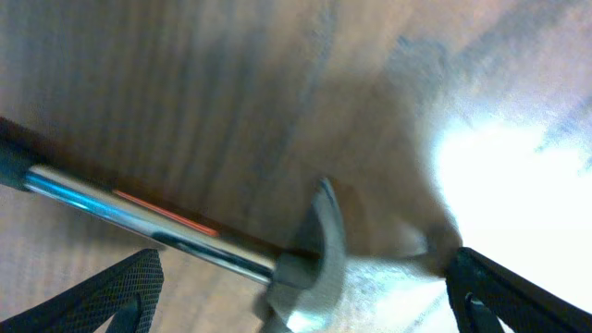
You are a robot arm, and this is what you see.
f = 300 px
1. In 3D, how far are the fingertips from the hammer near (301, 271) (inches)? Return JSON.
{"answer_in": 0.2}
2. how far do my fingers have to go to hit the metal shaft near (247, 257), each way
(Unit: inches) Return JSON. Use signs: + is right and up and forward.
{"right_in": -0.6, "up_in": 0.2, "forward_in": 0.1}
